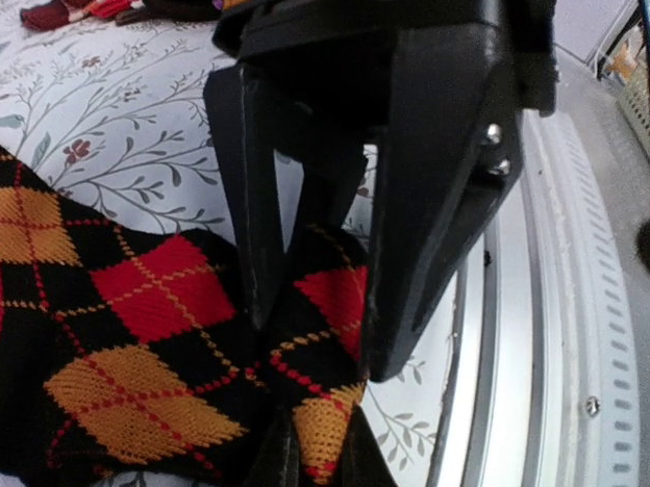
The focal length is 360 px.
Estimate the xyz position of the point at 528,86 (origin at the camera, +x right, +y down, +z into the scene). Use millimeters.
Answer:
(56, -43, 81)

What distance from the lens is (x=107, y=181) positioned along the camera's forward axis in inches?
5.18

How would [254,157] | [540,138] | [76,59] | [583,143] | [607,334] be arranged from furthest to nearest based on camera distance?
[583,143]
[540,138]
[76,59]
[607,334]
[254,157]

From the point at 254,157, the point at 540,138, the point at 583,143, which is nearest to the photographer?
the point at 254,157

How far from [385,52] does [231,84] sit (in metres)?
0.042

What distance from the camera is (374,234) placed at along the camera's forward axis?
2.85 inches

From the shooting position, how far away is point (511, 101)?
0.065 metres

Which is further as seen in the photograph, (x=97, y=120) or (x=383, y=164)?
(x=97, y=120)

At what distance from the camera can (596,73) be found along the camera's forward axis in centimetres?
45.0

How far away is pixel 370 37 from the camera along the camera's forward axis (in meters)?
0.067

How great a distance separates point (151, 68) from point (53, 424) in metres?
0.193

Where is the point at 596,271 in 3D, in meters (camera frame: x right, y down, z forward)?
(0.162, 0.017, 0.170)

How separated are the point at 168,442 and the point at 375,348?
0.059 meters

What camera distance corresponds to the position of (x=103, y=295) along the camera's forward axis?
0.097 m

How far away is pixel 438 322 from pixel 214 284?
85mm

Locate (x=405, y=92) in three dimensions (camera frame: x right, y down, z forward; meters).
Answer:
(0.015, -0.028, 0.061)

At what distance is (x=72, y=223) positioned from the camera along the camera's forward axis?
10.7cm

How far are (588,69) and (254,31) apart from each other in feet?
2.178

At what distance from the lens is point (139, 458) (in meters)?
0.073

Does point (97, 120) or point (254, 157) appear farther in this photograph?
point (97, 120)

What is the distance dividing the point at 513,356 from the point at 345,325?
0.085 m

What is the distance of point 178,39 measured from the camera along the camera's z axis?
202 mm

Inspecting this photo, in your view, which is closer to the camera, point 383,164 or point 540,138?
point 383,164
